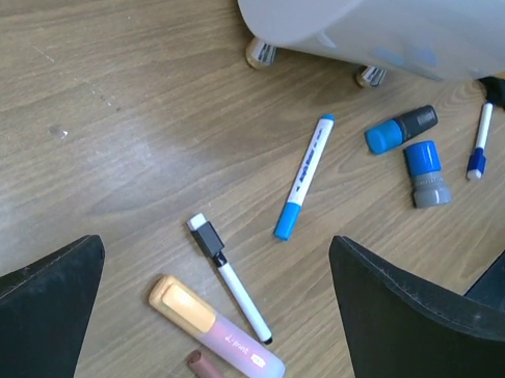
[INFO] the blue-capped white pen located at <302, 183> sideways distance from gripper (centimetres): right by 6
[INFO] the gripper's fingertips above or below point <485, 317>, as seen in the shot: above
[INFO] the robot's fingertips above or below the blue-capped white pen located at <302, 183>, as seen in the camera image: below
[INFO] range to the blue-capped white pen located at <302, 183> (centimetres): 34
